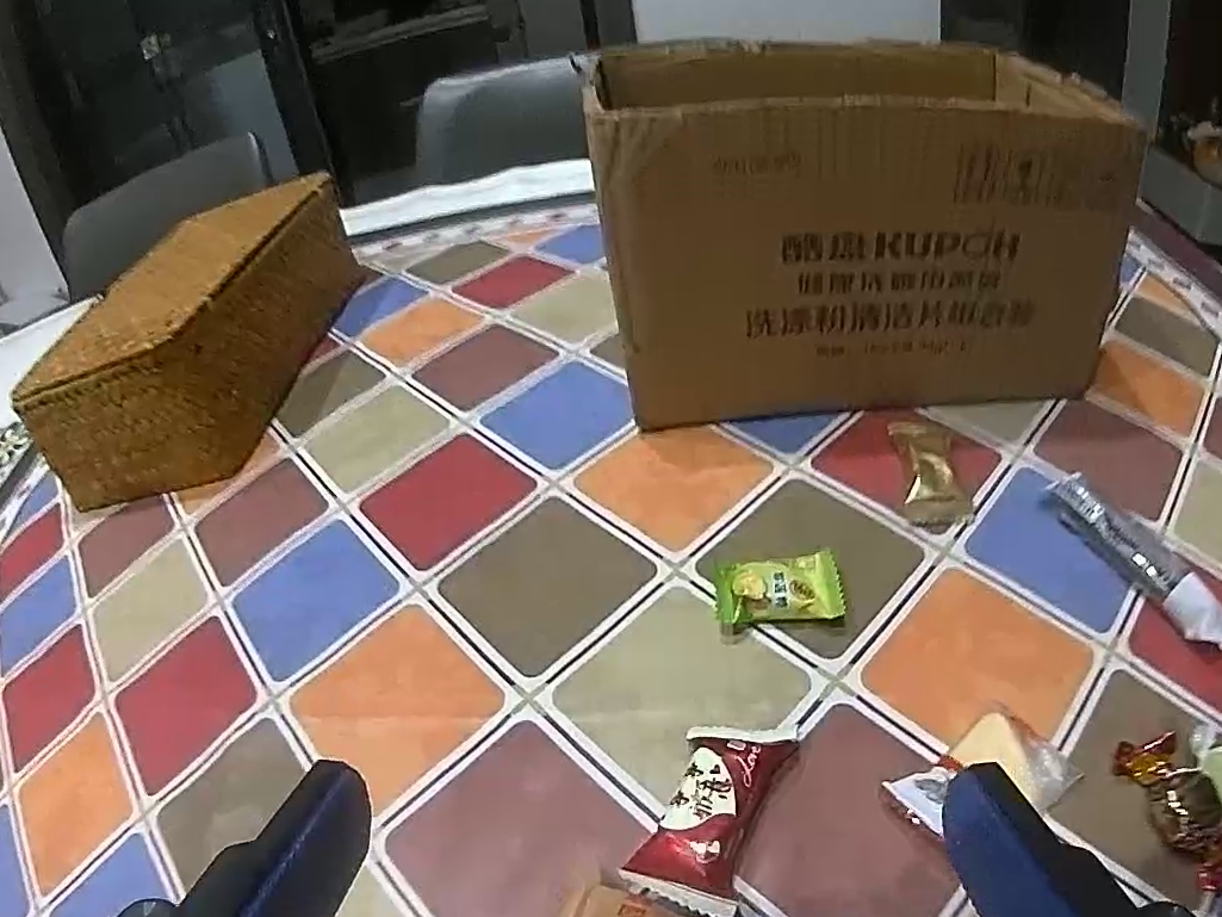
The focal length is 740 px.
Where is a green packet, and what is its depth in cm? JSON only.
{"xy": [798, 584], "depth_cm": 25.4}
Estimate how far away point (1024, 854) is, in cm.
8.4
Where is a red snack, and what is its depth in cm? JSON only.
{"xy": [686, 865], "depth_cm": 18.8}
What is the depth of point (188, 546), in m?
0.328
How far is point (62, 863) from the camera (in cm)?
21.0
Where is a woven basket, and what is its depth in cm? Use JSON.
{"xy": [162, 390], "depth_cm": 31.5}
